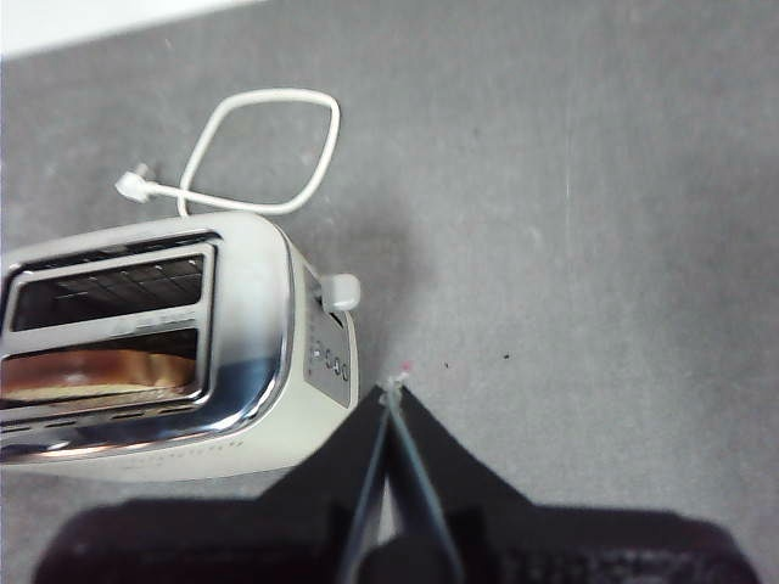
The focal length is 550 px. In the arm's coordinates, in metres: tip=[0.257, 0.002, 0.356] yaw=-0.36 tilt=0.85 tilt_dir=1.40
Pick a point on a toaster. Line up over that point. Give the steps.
Toaster: pixel (179, 347)
Where the gripper would land: (485, 510)
Error right in the picture ≈ -0.180 m
Error up in the picture ≈ 0.086 m
Picture right, in the arm's axes = (cos(yaw), sin(yaw)) = (cos(-0.36), sin(-0.36)) = (0.936, -0.352)
Picture up, in the arm's axes = (-sin(yaw), cos(yaw)) = (0.352, 0.936)
Move = error right × picture right + error up × picture up = -0.180 × (0.936, -0.352) + 0.086 × (0.352, 0.936) = (-0.138, 0.144) m
New position = tip + move = (0.257, 0.002) + (-0.138, 0.144) = (0.119, 0.146) m
Distance to move = √((-0.138)² + 0.144²) = 0.199 m
Lined up before the move (within 0.02 m)? 0.199 ≥ 0.02, so no
